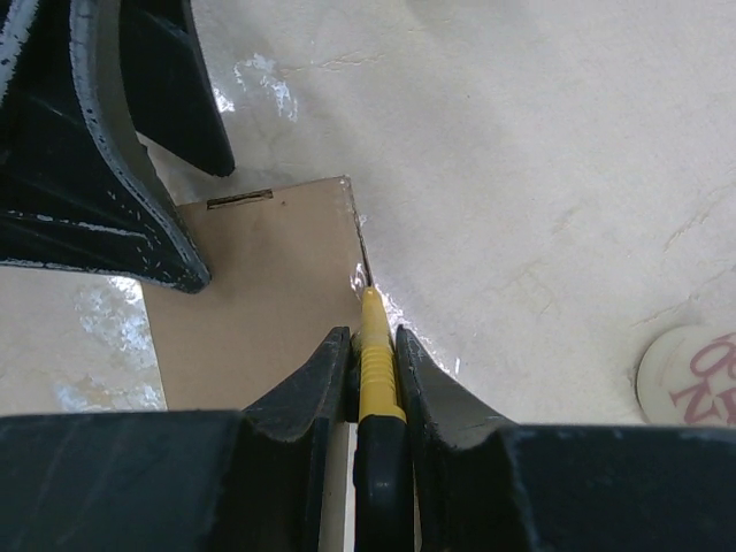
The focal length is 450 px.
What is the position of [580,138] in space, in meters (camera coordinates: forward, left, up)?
(0.294, -0.133, 0.094)

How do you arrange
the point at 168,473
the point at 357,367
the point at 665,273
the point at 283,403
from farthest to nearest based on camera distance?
the point at 665,273 > the point at 357,367 > the point at 283,403 > the point at 168,473

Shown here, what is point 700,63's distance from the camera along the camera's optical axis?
0.305 meters

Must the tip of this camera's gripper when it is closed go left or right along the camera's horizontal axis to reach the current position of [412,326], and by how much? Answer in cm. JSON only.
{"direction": "right", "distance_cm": 2.3}

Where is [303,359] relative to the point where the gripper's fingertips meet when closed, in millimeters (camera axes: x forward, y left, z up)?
(60, 33, -17)

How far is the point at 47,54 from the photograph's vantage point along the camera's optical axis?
0.329 ft

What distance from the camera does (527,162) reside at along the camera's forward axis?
28.9 centimetres

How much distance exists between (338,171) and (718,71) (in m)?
0.271

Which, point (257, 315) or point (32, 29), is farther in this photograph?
point (257, 315)

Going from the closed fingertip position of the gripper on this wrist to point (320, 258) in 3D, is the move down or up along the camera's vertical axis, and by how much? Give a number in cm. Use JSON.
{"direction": "up", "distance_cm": 2.9}

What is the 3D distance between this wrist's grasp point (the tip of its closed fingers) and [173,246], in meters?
0.076

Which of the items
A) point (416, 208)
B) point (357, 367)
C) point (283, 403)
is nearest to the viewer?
point (283, 403)

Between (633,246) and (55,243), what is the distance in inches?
12.37

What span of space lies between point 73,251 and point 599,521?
0.168 metres

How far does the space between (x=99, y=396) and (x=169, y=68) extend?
0.184m

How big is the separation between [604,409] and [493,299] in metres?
0.106

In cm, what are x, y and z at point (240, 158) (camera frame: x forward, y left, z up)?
(26.6, 8.0, 7.4)

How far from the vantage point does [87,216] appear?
13.9 centimetres

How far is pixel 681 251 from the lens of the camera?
0.303 m

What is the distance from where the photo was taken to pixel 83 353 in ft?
0.835

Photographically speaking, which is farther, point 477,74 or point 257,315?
point 477,74

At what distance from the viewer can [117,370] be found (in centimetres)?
25.7

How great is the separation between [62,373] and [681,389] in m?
0.353

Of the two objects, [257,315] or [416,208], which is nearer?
[257,315]

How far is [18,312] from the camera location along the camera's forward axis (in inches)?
9.84

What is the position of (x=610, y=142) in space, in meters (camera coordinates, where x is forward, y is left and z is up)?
(0.296, -0.154, 0.093)

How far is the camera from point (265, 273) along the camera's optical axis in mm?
207
